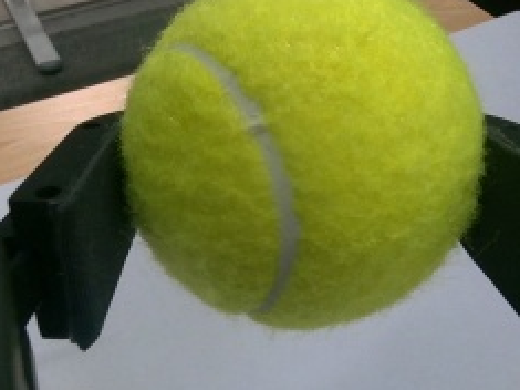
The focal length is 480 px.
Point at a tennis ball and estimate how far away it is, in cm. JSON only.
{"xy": [304, 125], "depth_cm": 7.6}
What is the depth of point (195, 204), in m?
0.083
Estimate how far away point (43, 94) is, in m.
1.368
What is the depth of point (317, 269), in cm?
8.2
